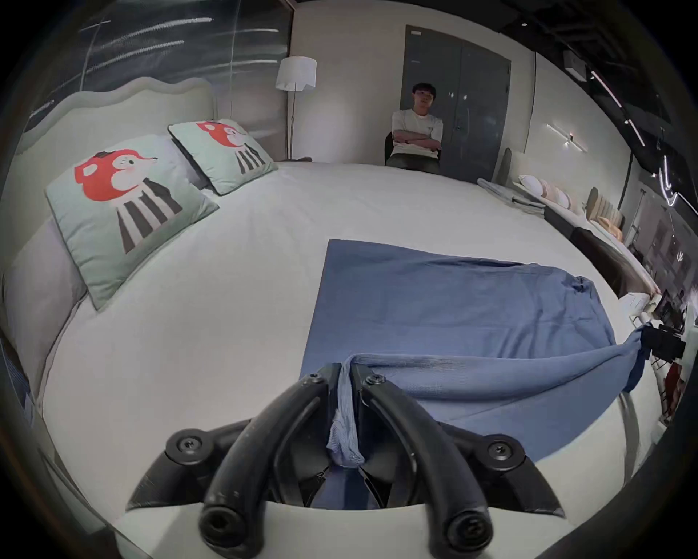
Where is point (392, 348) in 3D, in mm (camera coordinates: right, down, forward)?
(43, 71, 199)

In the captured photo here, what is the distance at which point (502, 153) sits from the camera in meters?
1.96

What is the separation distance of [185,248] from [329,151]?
2.38 m

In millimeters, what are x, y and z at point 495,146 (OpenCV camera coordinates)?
(1955, -1770, 1935)

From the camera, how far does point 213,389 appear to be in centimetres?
15.5

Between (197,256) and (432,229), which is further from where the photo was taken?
(432,229)

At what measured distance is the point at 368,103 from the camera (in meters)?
1.81

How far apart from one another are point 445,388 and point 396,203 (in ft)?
1.67

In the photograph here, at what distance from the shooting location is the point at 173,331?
7.71 inches

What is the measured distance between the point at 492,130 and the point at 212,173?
10.110 ft

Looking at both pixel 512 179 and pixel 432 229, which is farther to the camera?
pixel 512 179

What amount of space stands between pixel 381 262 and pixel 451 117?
2.75 m

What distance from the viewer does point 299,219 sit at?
432mm

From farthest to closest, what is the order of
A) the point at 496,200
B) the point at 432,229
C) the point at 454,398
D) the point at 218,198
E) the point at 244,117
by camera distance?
the point at 244,117
the point at 496,200
the point at 218,198
the point at 432,229
the point at 454,398

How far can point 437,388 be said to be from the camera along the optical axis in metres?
0.15

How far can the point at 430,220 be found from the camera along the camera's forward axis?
47.5cm

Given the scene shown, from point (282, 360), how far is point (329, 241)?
8.89 inches

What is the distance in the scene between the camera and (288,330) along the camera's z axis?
0.22 m

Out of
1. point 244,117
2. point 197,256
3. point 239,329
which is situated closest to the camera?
point 239,329

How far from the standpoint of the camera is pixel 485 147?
1.99 metres

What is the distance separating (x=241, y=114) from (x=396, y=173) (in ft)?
4.70

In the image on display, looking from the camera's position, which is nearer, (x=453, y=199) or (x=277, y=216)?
(x=277, y=216)

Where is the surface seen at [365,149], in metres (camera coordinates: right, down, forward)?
(0.190, -1.555, 2.176)
